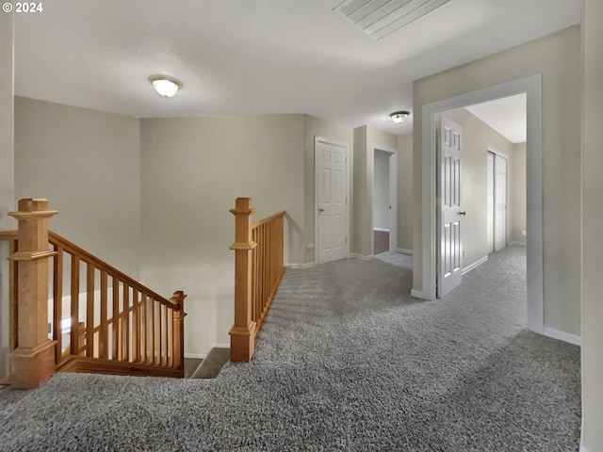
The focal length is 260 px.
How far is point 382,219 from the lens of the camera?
8.26 meters

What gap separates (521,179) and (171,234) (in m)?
7.09

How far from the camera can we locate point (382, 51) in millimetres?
2135

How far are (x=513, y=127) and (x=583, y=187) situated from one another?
473cm

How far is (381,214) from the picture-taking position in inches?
325

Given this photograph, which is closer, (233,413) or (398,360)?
(233,413)

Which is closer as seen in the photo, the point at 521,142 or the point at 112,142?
the point at 112,142

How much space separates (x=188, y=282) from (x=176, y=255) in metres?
0.47

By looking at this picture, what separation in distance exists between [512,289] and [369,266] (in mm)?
1623

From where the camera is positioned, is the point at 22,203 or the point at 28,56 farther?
the point at 28,56

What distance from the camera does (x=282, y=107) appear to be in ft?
11.6

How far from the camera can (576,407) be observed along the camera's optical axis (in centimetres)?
118

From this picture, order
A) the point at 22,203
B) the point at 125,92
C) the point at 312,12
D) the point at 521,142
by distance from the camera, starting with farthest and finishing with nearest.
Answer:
the point at 521,142
the point at 125,92
the point at 312,12
the point at 22,203

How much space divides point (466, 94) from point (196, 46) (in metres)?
2.28

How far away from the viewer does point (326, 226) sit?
4.12 metres

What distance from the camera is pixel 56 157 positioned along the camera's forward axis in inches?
131

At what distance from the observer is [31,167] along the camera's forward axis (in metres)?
3.19

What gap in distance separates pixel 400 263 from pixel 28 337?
4009mm

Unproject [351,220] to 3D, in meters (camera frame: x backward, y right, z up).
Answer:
(-4.52, 0.87, 0.09)

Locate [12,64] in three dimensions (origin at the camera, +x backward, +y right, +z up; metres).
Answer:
(-1.40, -1.53, 0.86)

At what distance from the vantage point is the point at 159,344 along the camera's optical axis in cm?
251

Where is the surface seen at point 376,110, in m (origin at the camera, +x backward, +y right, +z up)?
(-3.58, 1.02, 1.57)

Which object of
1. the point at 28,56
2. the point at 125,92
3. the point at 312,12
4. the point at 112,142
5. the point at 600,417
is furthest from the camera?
the point at 112,142
